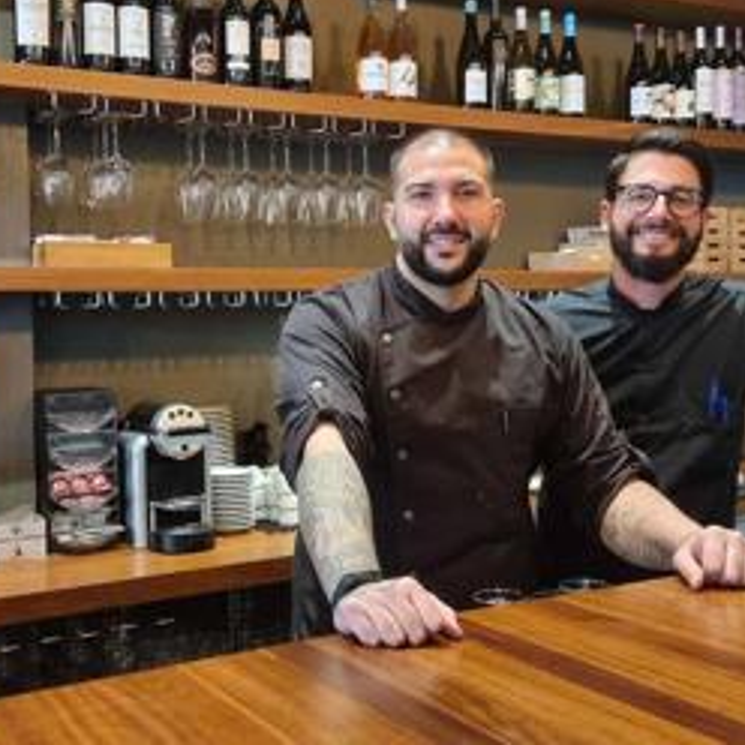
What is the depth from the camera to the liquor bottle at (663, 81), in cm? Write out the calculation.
Edges: (664, 28), (660, 123)
Real span across the line of sight ≈ 31.4 cm
Apparent span = sqrt((664 - 660)^2 + (123 - 28)^2) = 95 px
Focal length ≈ 1080 px
Depth = focal length * real span / apparent span = 1080 * 31.4 / 95 = 357.0 cm
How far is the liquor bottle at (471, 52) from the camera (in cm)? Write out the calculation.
Edges: (469, 0), (473, 108)
Real span across the line of sight ≈ 34.7 cm
Apparent span = sqrt((473 - 469)^2 + (108 - 0)^2) = 108 px
Depth = focal length * real span / apparent span = 1080 * 34.7 / 108 = 347.0 cm
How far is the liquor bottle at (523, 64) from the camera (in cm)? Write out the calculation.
Edges: (521, 4), (520, 111)
Real span across the line of sight ≈ 32.9 cm
Apparent span = sqrt((521 - 520)^2 + (111 - 4)^2) = 107 px
Depth = focal length * real span / apparent span = 1080 * 32.9 / 107 = 332.1 cm
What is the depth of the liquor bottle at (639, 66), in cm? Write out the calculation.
Edges: (638, 23), (638, 122)
Real span across the line of sight ≈ 33.6 cm
Apparent span = 122 - 23 = 99 px
Depth = focal length * real span / apparent span = 1080 * 33.6 / 99 = 366.5 cm
